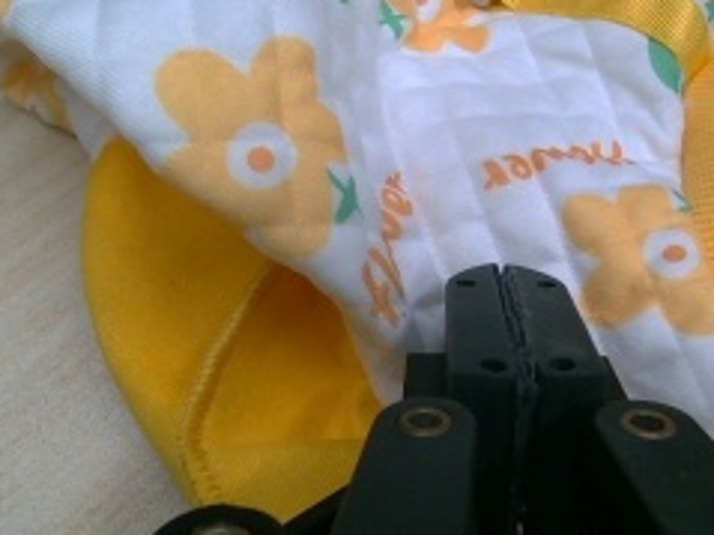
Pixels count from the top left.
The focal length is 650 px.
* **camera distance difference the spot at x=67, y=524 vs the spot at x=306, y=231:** 2.0 cm
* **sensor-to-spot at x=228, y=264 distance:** 9.6 cm
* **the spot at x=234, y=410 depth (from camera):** 9.2 cm
